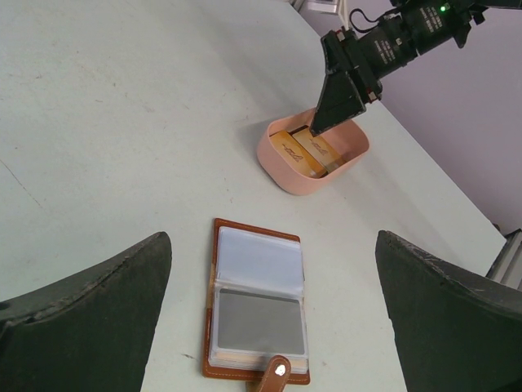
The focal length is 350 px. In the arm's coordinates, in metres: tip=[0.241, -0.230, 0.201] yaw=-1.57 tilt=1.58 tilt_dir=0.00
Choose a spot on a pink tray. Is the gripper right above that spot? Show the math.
Pink tray: at (347, 139)
Going straight down, the gripper lands at: (167, 359)
Error right in the picture ≈ 0.207 m
Error up in the picture ≈ 0.342 m
Picture right, in the arm's axes = (cos(yaw), sin(yaw)) = (cos(-1.57), sin(-1.57)) = (0.001, -1.000)
Picture up, in the arm's axes = (-sin(yaw), cos(yaw)) = (1.000, 0.001)
Move = error right × picture right + error up × picture up = 0.207 × (0.001, -1.000) + 0.342 × (1.000, 0.001) = (0.342, -0.207) m
Target = tip + move = (0.241, -0.230) + (0.342, -0.207) = (0.583, -0.437) m
Distance to move = √(0.342² + (-0.207)²) = 0.400 m
Lined up (within 0.02 m)? 0.400 ≥ 0.02, so no
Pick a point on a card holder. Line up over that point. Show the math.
Card holder: at (252, 286)
Going straight down, the gripper lands at: (167, 359)
Error right in the picture ≈ 0.066 m
Error up in the picture ≈ 0.073 m
Picture right, in the arm's axes = (cos(yaw), sin(yaw)) = (cos(-1.57), sin(-1.57)) = (0.001, -1.000)
Picture up, in the arm's axes = (-sin(yaw), cos(yaw)) = (1.000, 0.001)
Move = error right × picture right + error up × picture up = 0.066 × (0.001, -1.000) + 0.073 × (1.000, 0.001) = (0.073, -0.066) m
Target = tip + move = (0.241, -0.230) + (0.073, -0.066) = (0.314, -0.296) m
Distance to move = √(0.073² + (-0.066)²) = 0.098 m
Lined up before moving (within 0.02 m)? 0.098 ≥ 0.02, so no
